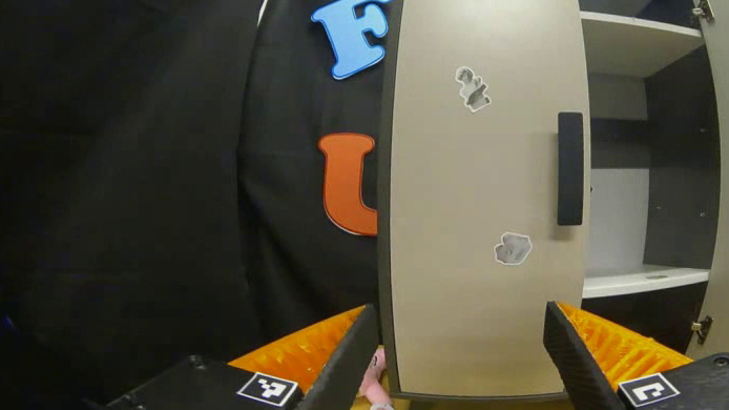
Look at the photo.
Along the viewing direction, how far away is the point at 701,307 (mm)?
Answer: about 304 mm
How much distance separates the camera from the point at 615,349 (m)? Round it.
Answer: about 0.08 m
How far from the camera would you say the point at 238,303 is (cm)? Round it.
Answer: about 92 cm
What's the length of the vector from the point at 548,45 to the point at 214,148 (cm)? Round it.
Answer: about 80 cm
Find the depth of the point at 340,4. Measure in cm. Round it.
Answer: about 88 cm
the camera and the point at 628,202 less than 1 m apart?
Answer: yes
